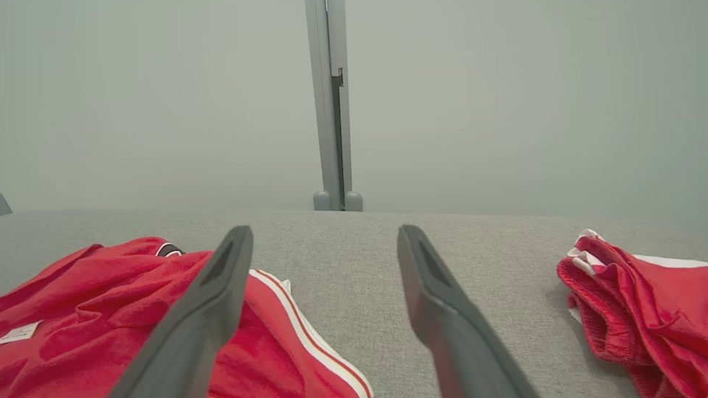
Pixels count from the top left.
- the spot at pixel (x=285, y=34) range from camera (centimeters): 67.3
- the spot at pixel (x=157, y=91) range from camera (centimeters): 74.3
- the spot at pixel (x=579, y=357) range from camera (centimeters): 27.1
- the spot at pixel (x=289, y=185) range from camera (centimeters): 82.2
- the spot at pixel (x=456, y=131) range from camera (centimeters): 72.3
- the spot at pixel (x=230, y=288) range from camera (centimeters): 7.9
